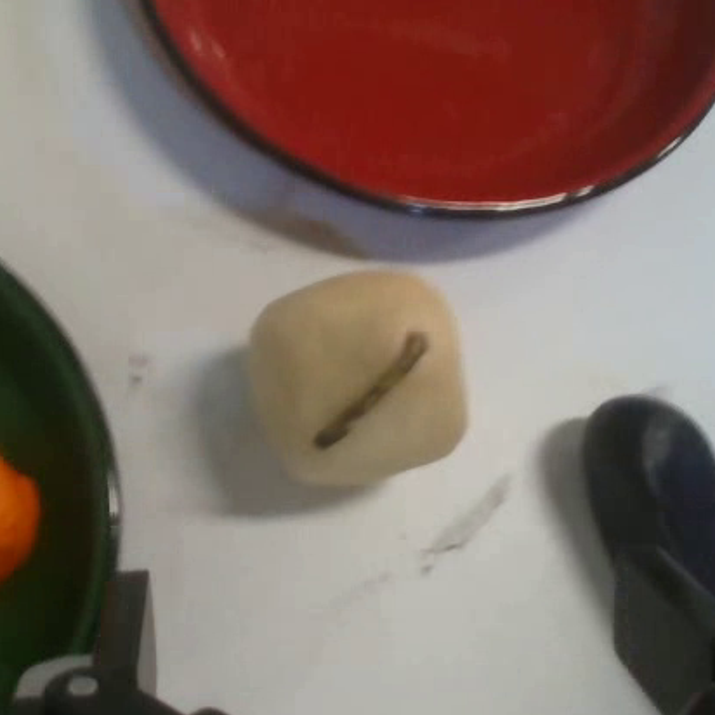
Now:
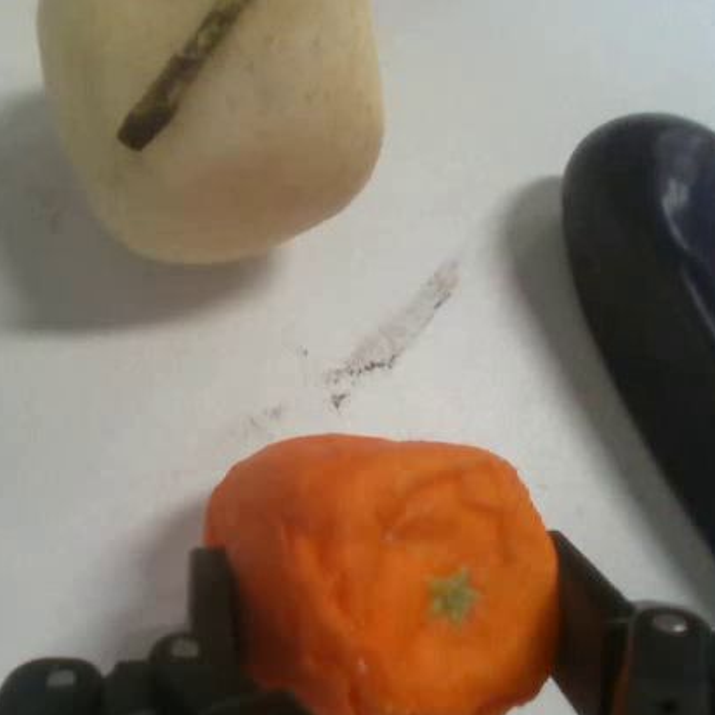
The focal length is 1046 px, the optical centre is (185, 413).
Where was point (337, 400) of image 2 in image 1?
[425, 569]
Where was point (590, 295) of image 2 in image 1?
[599, 510]
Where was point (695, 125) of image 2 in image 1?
[673, 408]
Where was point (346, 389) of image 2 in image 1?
[431, 563]
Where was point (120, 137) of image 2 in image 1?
[314, 441]
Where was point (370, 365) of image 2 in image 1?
[448, 547]
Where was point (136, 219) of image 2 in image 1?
[311, 473]
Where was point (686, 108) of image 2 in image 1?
[675, 370]
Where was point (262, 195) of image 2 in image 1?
[392, 467]
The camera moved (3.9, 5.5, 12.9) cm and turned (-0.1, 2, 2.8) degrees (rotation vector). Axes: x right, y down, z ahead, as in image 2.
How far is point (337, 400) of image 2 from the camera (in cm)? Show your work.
In image 1: (425, 569)
Lens distortion: small
Corrected for the turn = (425, 569) rotated by (0.1, -2, -2.8) degrees = (394, 555)
Disparity in y = 555 - 400 = 155 px
Pixels from centre = 555 - 413 = 142 px
Depth = (focal length × move down - pixels from centre × move ahead) / disparity = (1046 × 5.5 - 142 × 12.9) / 155 = (5753 - 1831.8) / 155 = 3921.2 / 155 = 25.3 cm
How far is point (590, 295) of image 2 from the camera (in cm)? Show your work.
In image 1: (599, 510)
Lens distortion: small
Corrected for the turn = (599, 510) rotated by (0.1, -2, -2.8) degrees = (561, 488)
Disparity in y = 488 - 295 = 193 px
Pixels from centre = 488 - 413 = 75 px
Depth = (focal length × move down - pixels from centre × move ahead) / disparity = (1046 × 5.5 - 75 × 12.9) / 193 = (5753 - 967.5) / 193 = 4785.5 / 193 = 24.8 cm
